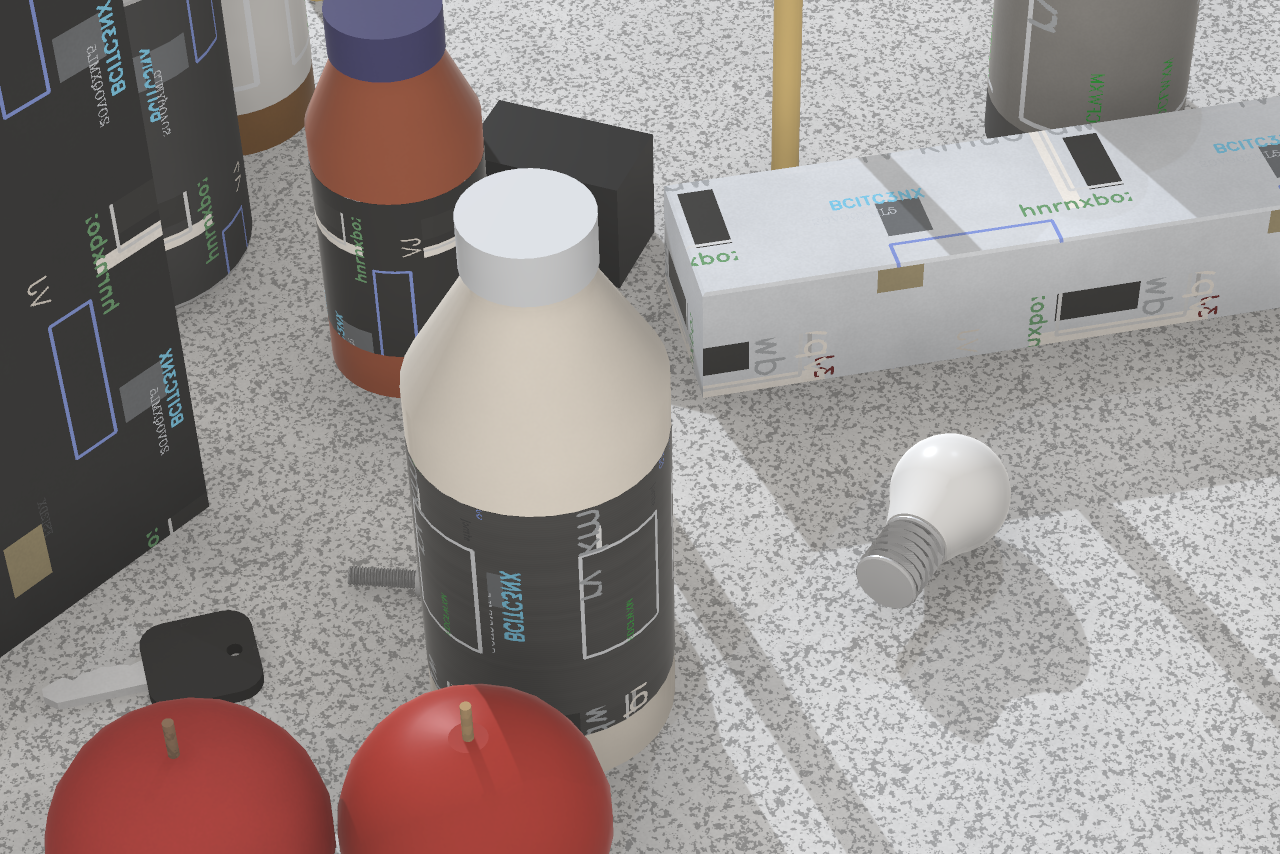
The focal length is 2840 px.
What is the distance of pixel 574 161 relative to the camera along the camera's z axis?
30.94 inches

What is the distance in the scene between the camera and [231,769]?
0.601 m

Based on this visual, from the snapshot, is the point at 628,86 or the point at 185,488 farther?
the point at 628,86

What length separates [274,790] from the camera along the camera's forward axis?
60.3cm

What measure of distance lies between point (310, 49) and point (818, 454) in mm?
217

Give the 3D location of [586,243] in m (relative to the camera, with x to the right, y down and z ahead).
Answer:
(-0.011, -0.038, 0.586)

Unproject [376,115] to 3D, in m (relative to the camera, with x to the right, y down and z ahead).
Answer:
(-0.066, -0.078, 0.710)

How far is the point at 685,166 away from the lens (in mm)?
840

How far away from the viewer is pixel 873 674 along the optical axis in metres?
0.692

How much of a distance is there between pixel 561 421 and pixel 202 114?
0.209 meters

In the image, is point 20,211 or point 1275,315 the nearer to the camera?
point 20,211

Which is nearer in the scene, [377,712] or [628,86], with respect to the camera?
[377,712]

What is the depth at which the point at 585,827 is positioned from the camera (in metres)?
0.608

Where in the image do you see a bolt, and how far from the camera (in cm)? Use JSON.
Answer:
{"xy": [384, 577], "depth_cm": 71.2}

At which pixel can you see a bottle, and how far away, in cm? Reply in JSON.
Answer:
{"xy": [388, 177], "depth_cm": 71.6}

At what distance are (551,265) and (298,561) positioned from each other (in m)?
0.171

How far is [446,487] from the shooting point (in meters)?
0.613

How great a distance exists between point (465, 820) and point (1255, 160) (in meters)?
0.314

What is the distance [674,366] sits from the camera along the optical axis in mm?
775
